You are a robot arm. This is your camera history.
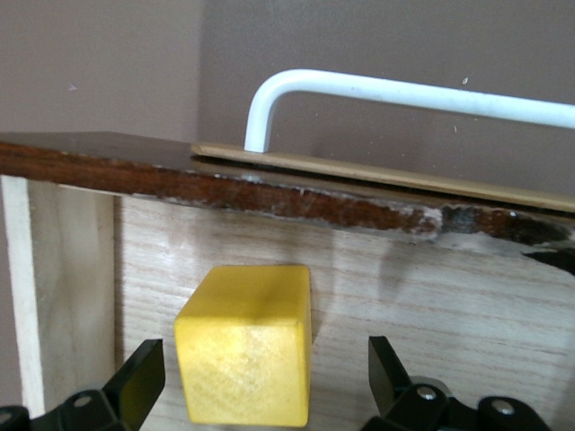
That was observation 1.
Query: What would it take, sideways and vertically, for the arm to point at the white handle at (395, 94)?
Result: 4cm to the right, 10cm up
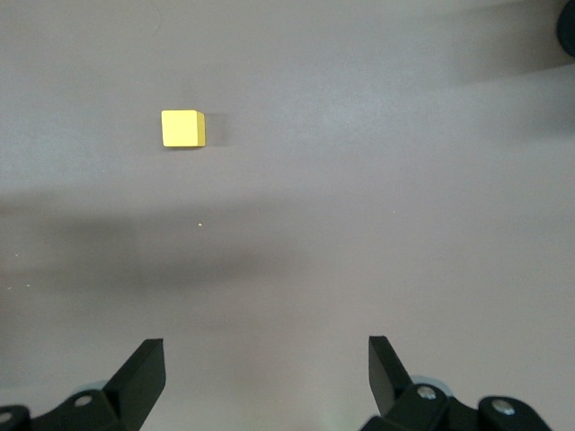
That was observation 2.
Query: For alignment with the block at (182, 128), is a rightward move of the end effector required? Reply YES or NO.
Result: NO
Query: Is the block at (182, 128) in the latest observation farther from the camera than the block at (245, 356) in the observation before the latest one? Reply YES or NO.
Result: YES
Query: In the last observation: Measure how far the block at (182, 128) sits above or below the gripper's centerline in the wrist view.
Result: 14cm up
